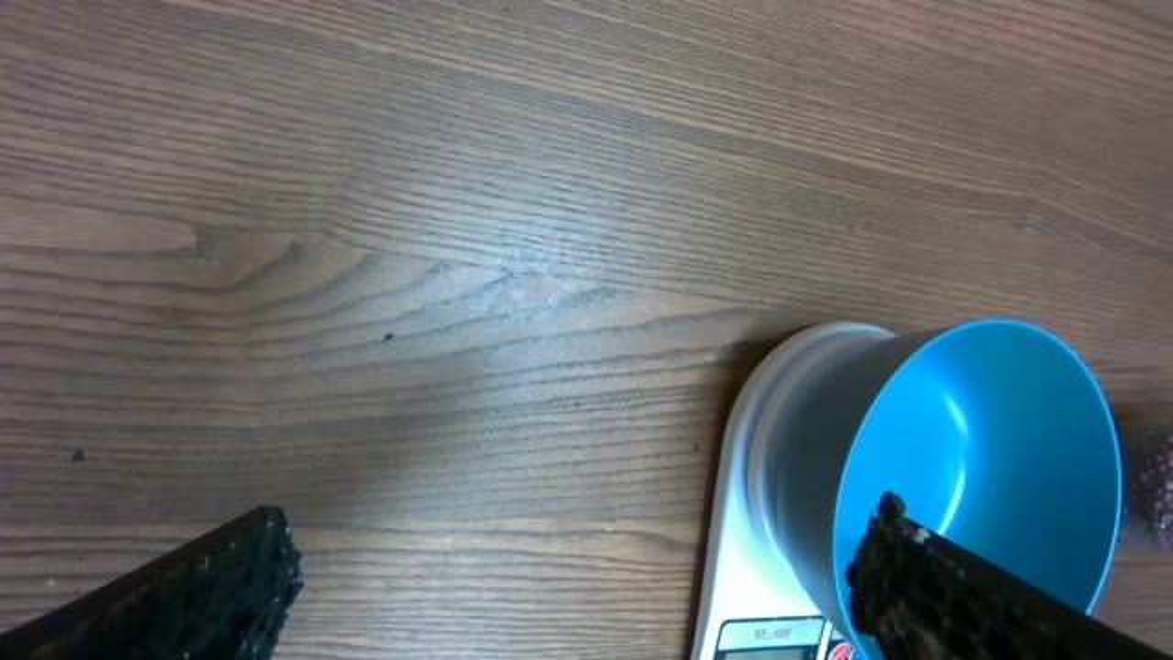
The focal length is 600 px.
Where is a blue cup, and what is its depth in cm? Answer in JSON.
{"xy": [959, 415], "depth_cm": 31.8}
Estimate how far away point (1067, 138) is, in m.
0.411
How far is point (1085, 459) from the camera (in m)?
0.282
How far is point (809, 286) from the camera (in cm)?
34.2
